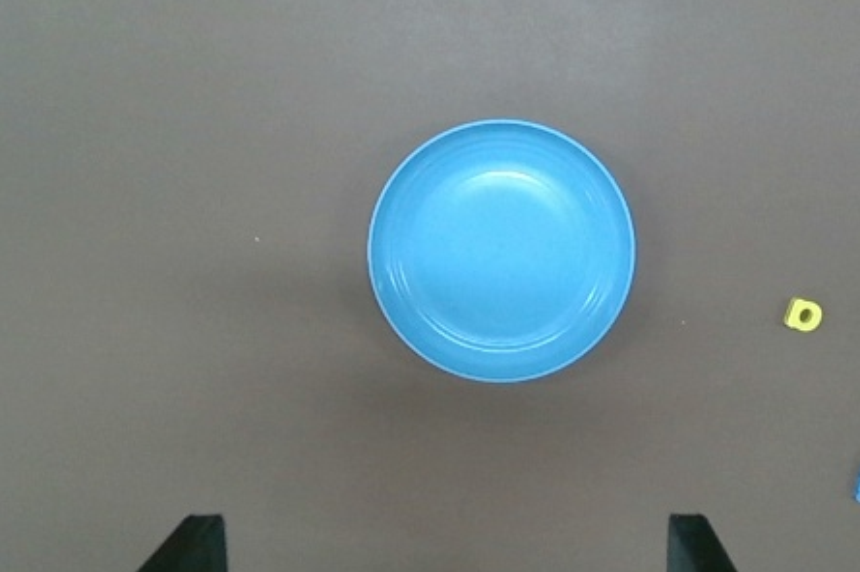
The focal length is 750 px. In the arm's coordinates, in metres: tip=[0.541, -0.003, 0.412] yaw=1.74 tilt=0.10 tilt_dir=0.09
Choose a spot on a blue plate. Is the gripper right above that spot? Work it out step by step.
Blue plate: at (501, 250)
Where the gripper would land: (487, 229)
Gap right in the picture ≈ 0.010 m
Gap up in the picture ≈ -0.017 m
Picture right, in the arm's axes = (cos(yaw), sin(yaw)) = (cos(1.74), sin(1.74)) = (-0.168, 0.986)
Picture up, in the arm's axes = (-sin(yaw), cos(yaw)) = (-0.986, -0.168)
Move = gap right × picture right + gap up × picture up = 0.010 × (-0.168, 0.986) + (-0.017) × (-0.986, -0.168) = (0.015, 0.013) m
Goal = tip + move = (0.541, -0.003) + (0.015, 0.013) = (0.556, 0.010) m
Length of the move = √(0.015² + 0.013²) = 0.01985 m
Lined up (within 0.02 m)? 0.01985 < 0.02, so yes
